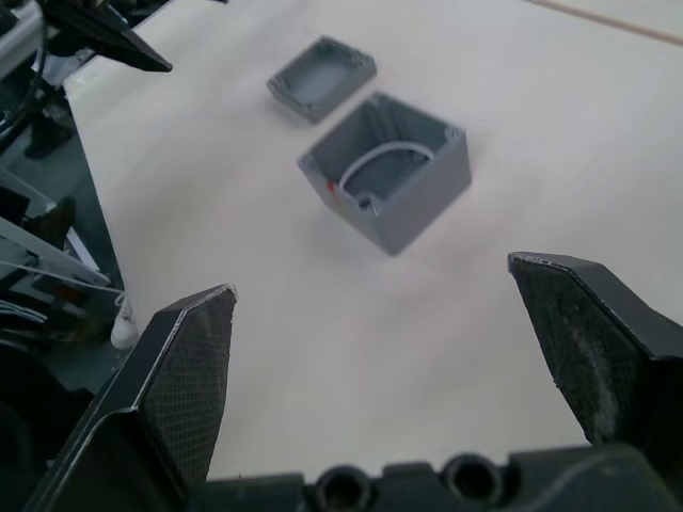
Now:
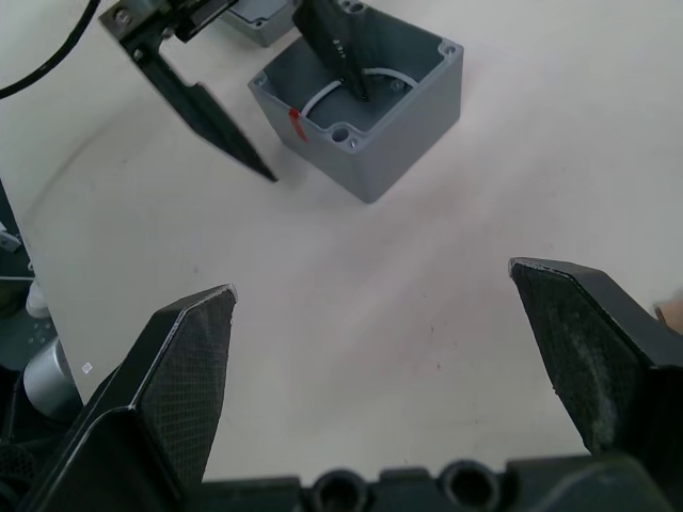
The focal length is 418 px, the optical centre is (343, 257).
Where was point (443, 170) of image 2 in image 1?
[455, 229]
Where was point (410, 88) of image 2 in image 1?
[428, 161]
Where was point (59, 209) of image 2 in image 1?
[150, 259]
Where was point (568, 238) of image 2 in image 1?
hidden
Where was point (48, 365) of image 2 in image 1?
hidden
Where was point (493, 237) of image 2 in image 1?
[495, 287]
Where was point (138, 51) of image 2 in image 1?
moved
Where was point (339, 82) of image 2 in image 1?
[371, 156]
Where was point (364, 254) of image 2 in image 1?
[386, 300]
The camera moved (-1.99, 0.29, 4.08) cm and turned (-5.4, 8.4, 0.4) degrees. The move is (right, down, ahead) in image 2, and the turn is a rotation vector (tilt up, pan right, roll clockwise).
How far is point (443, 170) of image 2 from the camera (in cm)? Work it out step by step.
Match in image 1: (455, 229)
Lens distortion: small
With the camera's turn undone = (455, 229) rotated by (5.4, -8.4, -0.4) degrees = (392, 190)
Shift in x = 392 - 443 = -51 px
Pixels from centre = 392 - 343 = 49 px
Depth = (focal length · move right - pixels from centre · move ahead) / shift = (418 · (-1.99) - 49 · 4.08) / (-51) = (-831.82 - 199.92) / (-51) = -1031.74 / (-51) = 20.2 cm
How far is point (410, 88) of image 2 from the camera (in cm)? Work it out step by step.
Match in image 1: (428, 161)
Lens distortion: small
With the camera's turn undone = (428, 161) rotated by (5.4, -8.4, -0.4) degrees = (366, 120)
Shift in x = 366 - 410 = -44 px
Pixels from centre = 366 - 343 = 23 px
Depth = (focal length · move right - pixels from centre · move ahead) / shift = (418 · (-1.99) - 23 · 4.08) / (-44) = (-831.82 - 93.84) / (-44) = -925.66 / (-44) = 21.0 cm
